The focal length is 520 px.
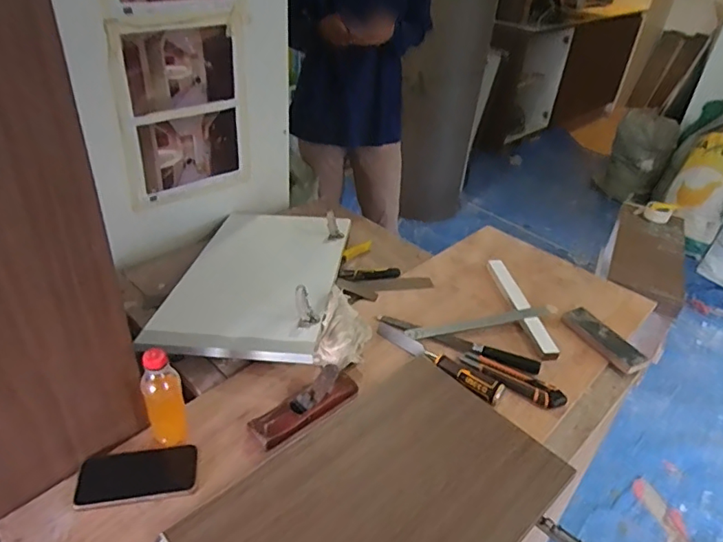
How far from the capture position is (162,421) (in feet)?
2.613

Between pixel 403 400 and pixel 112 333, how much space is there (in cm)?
47.6

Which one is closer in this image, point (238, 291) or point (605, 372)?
point (605, 372)

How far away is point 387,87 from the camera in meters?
1.720

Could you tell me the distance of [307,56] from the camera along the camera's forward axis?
173.6 centimetres

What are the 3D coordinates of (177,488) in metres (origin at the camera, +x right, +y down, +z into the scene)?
(-0.264, 0.311, 0.751)

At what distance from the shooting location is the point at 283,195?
1.481 meters

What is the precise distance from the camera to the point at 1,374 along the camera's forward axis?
63.8 cm

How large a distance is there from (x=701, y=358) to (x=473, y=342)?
5.740 feet

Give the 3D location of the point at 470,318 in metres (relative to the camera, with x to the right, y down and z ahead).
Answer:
(0.230, 0.100, 1.112)

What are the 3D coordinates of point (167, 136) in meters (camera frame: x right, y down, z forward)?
(-0.432, -0.300, 1.168)

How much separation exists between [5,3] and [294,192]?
42.23 inches

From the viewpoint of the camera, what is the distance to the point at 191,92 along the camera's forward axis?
1.161m

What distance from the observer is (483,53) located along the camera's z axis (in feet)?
8.494

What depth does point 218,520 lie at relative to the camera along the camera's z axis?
2.313 feet

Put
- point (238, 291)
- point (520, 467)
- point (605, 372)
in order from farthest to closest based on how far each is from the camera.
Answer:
1. point (238, 291)
2. point (605, 372)
3. point (520, 467)

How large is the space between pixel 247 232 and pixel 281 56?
431mm

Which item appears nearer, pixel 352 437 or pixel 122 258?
pixel 352 437

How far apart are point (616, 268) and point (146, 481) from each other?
1.775 m

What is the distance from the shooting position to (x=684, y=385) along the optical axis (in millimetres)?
2119

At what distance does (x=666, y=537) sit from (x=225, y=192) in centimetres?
163.3

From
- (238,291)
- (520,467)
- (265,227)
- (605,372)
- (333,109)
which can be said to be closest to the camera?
(520,467)
